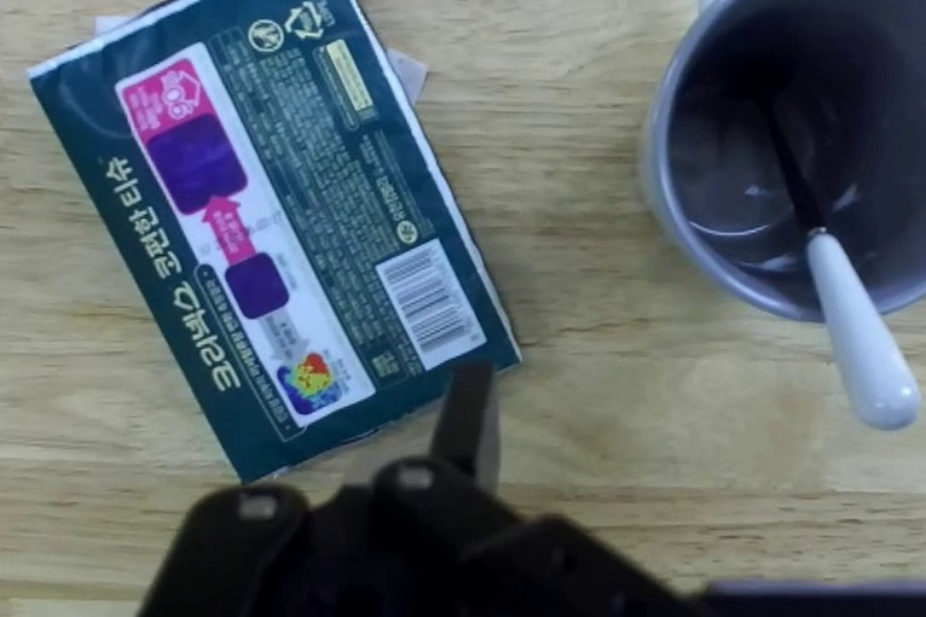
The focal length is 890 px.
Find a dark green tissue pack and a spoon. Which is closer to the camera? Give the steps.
Dark green tissue pack: at (279, 211), depth ~ 29.7 cm
Spoon: at (861, 332), depth ~ 18.3 cm
Depths: 18.3 < 29.7
Answer: spoon
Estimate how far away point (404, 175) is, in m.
0.304
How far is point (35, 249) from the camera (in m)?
0.328
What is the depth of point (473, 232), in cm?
32.9
